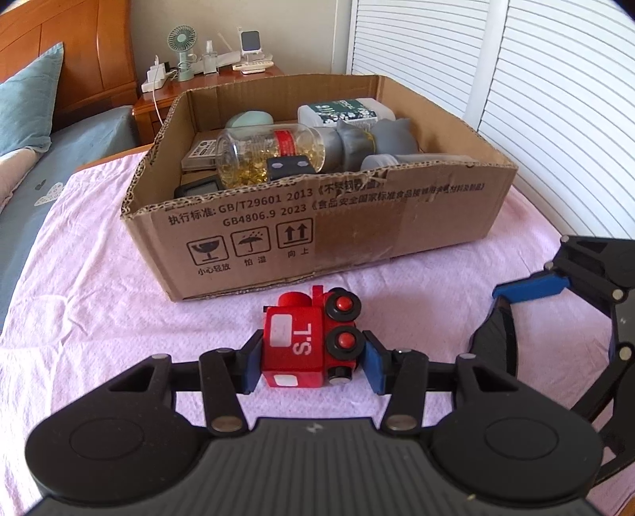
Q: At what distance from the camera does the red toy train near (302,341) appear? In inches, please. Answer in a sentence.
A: Looking through the camera, the red toy train near (302,341) is about 5.3 in away.
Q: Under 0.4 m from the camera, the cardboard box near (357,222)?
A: Yes.
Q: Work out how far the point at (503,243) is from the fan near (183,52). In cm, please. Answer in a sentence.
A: Between the point at (503,243) and the fan near (183,52), the distance is 103.8 cm.
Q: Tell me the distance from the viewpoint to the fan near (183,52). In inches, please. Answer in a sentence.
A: The distance between the lens and the fan near (183,52) is 28.2 in.
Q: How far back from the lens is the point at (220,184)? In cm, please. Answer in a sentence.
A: The point at (220,184) appears at a camera distance of 21.6 cm.
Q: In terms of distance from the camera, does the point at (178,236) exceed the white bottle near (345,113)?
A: No.
